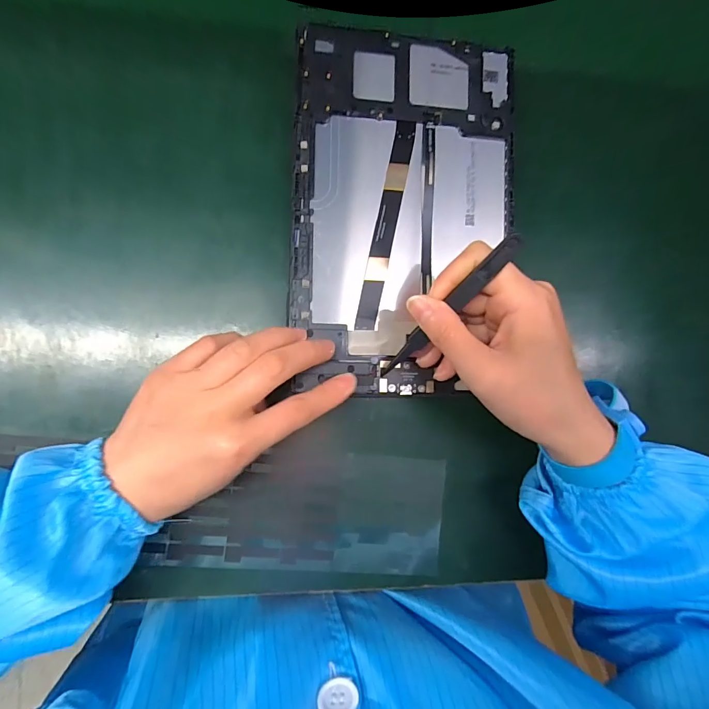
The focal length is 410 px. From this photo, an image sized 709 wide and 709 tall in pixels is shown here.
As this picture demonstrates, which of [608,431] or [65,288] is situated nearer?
[608,431]

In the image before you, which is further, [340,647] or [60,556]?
[340,647]

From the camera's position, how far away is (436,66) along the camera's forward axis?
0.934ft

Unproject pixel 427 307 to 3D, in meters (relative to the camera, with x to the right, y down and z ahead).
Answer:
(0.039, -0.026, 0.224)

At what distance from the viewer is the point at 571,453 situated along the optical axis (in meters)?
0.22

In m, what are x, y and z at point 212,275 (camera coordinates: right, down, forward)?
(-0.096, -0.053, 0.278)

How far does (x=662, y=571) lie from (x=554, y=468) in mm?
71

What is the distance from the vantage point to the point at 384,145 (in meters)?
0.28

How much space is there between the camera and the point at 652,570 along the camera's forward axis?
224 mm

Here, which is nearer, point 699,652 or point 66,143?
point 699,652

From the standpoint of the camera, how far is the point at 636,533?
0.23 m

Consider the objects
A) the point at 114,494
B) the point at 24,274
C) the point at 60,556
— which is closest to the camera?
the point at 60,556

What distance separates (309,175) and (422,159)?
0.254 ft

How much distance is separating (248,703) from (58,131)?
34.8 cm

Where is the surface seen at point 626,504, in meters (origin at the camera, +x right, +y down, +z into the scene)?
(0.151, 0.083, 0.229)

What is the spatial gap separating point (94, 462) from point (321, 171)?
22.0cm

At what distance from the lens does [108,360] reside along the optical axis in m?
0.27

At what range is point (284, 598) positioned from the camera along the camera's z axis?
277mm

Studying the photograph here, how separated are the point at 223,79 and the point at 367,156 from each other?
0.383 ft

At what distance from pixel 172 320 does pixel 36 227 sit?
102 mm

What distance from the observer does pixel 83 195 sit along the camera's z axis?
27.1cm

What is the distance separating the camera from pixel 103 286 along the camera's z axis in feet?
0.89

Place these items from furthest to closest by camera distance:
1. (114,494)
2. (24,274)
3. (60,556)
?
(24,274)
(114,494)
(60,556)
